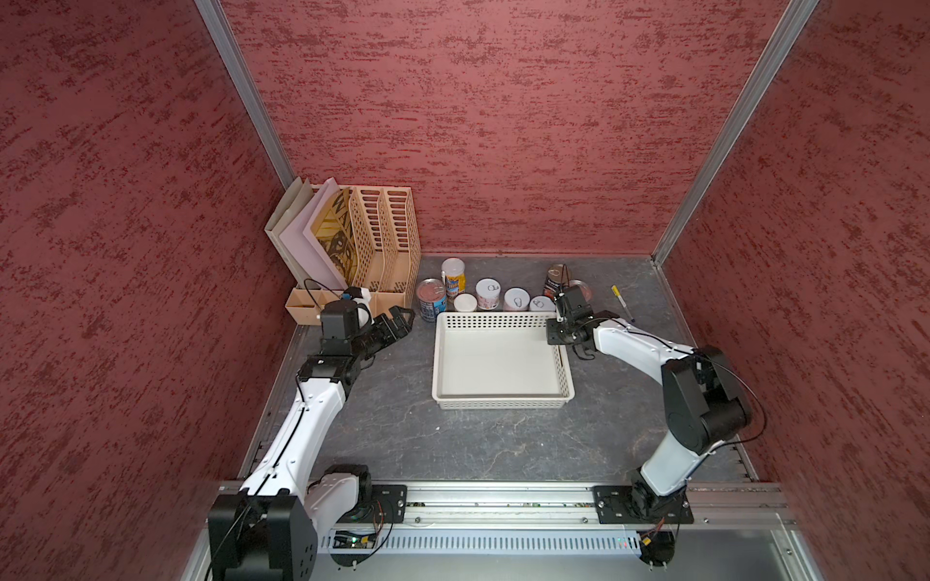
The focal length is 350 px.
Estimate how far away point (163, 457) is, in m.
0.631
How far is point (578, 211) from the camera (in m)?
1.127
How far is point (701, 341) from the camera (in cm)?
105.0
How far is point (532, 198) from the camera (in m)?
1.088
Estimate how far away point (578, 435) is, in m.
0.851
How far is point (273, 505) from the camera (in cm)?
39.2
